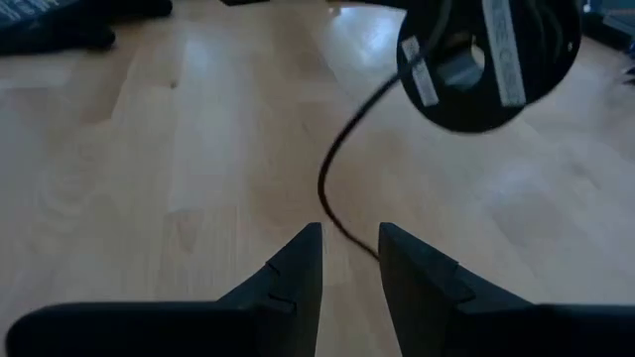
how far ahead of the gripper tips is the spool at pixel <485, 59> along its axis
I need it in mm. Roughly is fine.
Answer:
45
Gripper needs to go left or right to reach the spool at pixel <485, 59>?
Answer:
right
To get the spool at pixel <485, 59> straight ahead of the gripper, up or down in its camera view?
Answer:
up
